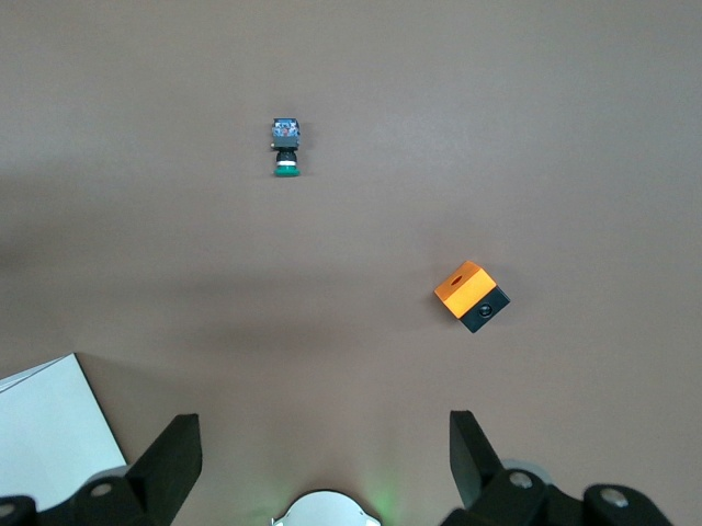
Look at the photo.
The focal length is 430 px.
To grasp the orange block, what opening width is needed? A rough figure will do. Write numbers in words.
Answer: seven centimetres
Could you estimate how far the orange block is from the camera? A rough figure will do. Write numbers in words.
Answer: fifty-nine centimetres
